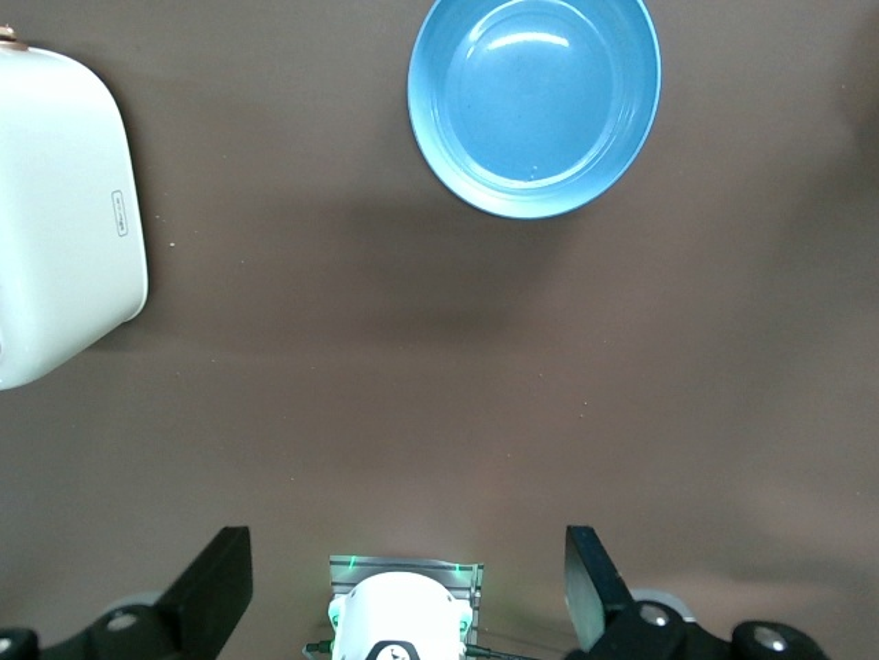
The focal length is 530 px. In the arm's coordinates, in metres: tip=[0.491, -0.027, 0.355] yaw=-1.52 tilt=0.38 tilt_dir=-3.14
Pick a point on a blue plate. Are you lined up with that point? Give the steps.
Blue plate: pixel (536, 92)
Going straight down, the gripper lands at: (439, 225)
Error right in the picture ≈ 0.082 m
Error up in the picture ≈ 0.111 m
Picture right, in the arm's axes = (cos(yaw), sin(yaw)) = (cos(-1.52), sin(-1.52)) = (0.051, -0.999)
Picture up, in the arm's axes = (-sin(yaw), cos(yaw)) = (0.999, 0.051)
Move = error right × picture right + error up × picture up = 0.082 × (0.051, -0.999) + 0.111 × (0.999, 0.051) = (0.115, -0.076) m
Target = tip + move = (0.491, -0.027) + (0.115, -0.076) = (0.606, -0.103) m
Length of the move = √(0.115² + (-0.076)²) = 0.138 m
Lined up (within 0.02 m)? 0.138 ≥ 0.02, so no
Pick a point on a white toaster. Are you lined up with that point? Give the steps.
White toaster: pixel (72, 234)
Going straight down, the gripper lands at: (439, 225)
Error right in the picture ≈ -0.266 m
Error up in the picture ≈ 0.026 m
Picture right, in the arm's axes = (cos(yaw), sin(yaw)) = (cos(-1.52), sin(-1.52)) = (0.051, -0.999)
Picture up, in the arm's axes = (-sin(yaw), cos(yaw)) = (0.999, 0.051)
Move = error right × picture right + error up × picture up = -0.266 × (0.051, -0.999) + 0.026 × (0.999, 0.051) = (0.012, 0.267) m
Target = tip + move = (0.491, -0.027) + (0.012, 0.267) = (0.503, 0.240) m
Length of the move = √(0.012² + 0.267²) = 0.267 m
Lined up (within 0.02 m)? 0.267 ≥ 0.02, so no
